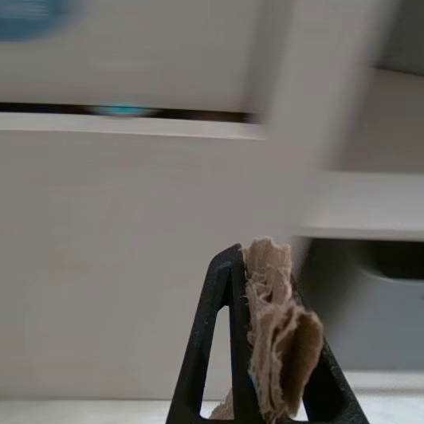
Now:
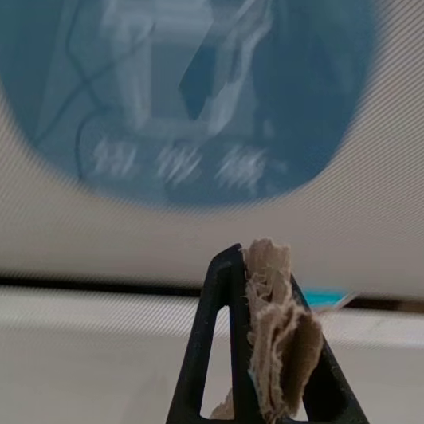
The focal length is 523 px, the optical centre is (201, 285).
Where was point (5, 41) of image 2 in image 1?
out of view
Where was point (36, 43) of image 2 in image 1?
out of view
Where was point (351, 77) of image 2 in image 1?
out of view
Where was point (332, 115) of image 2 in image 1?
out of view
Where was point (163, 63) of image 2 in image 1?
out of view
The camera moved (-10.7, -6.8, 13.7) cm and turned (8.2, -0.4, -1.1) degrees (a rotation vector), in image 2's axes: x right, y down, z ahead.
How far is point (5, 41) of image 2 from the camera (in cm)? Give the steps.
Same point in image 1: out of view, so can't triangulate
Depth ~ 12.1 cm
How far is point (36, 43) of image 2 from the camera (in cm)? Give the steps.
Same point in image 1: out of view, so can't triangulate
Depth ~ 12.2 cm
